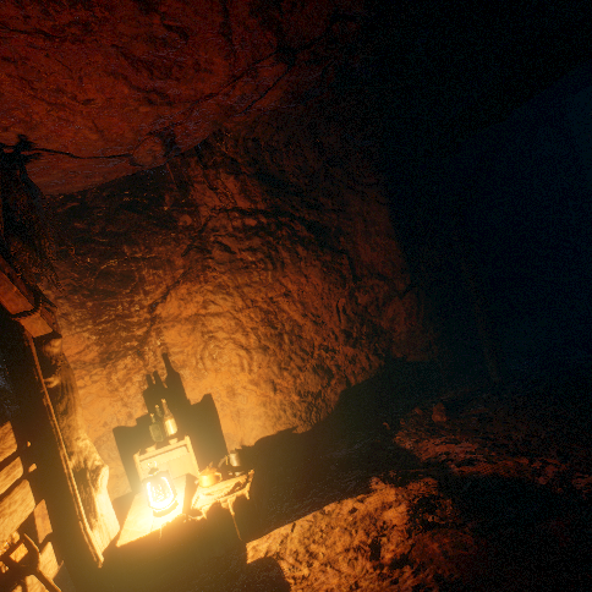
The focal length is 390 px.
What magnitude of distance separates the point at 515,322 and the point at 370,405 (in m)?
3.19

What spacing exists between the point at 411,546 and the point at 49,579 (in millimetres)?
2728

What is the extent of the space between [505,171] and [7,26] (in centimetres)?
681

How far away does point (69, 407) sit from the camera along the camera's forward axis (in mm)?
3839

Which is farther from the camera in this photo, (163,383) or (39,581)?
(163,383)

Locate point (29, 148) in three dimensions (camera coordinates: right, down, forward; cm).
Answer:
(-265, -147, 402)

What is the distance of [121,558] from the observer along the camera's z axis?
374cm

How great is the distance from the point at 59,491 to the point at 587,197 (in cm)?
853

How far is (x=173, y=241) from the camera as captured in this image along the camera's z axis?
5.74 metres

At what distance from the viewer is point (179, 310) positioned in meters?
5.70

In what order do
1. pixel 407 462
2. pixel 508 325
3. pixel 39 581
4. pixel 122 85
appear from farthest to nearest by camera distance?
pixel 508 325 > pixel 407 462 > pixel 122 85 > pixel 39 581

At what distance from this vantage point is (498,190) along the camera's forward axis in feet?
21.5

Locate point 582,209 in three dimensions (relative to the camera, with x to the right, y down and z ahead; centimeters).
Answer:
(506, -152, 664)

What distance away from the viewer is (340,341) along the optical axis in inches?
248

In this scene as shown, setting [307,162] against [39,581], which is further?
[307,162]

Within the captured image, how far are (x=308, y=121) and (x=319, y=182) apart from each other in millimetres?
930

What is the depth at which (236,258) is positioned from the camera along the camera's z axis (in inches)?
223

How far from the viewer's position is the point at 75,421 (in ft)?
12.7

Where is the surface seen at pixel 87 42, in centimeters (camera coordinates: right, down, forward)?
(-149, -182, 286)

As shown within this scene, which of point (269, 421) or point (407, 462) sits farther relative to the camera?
point (269, 421)

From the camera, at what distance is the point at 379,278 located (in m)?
6.39

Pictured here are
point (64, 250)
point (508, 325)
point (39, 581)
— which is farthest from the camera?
point (508, 325)

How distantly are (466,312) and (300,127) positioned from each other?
436cm
